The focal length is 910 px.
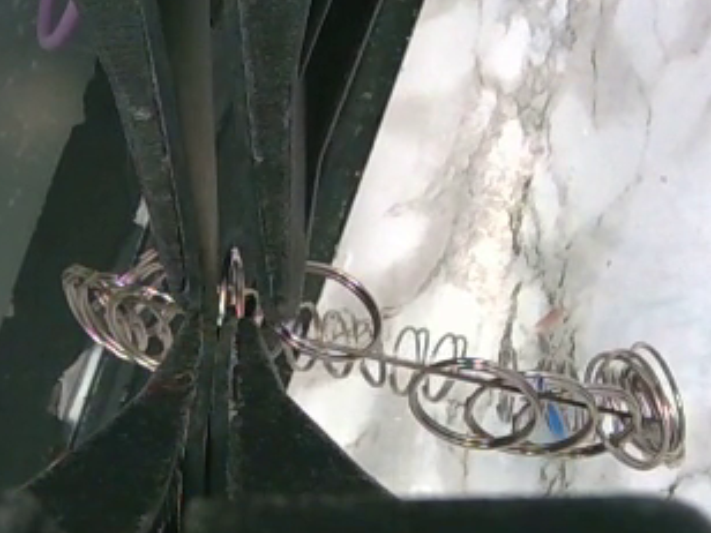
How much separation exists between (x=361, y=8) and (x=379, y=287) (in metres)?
0.216

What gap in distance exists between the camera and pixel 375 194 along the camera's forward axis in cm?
37.9

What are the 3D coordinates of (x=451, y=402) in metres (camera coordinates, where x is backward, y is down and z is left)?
(-0.352, 0.051, -0.035)

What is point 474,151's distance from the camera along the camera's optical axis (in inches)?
14.48

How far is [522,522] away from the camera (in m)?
0.035

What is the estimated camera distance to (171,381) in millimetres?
113

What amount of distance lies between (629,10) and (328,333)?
6.79 inches

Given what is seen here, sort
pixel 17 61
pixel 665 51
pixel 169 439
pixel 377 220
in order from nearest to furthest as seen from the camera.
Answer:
pixel 169 439, pixel 665 51, pixel 377 220, pixel 17 61

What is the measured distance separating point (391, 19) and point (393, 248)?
0.330 feet

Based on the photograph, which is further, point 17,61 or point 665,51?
point 17,61

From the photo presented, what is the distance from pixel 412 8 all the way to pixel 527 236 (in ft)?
0.367

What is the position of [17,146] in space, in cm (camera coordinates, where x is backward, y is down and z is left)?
(-44.8, -6.1, 17.3)

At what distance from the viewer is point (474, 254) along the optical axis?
361 millimetres

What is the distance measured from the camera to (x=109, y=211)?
0.420 m

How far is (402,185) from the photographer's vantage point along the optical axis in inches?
14.80

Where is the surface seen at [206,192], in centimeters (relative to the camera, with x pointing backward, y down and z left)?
(-14.6, -1.2, 2.4)

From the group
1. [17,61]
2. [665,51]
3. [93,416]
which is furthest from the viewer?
[17,61]

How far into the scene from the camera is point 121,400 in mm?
403

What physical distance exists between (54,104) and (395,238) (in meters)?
0.195

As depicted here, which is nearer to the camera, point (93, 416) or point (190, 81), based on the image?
point (190, 81)

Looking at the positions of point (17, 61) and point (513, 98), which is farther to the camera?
point (17, 61)

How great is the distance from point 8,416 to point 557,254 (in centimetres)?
26.2

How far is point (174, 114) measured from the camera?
13.2 centimetres
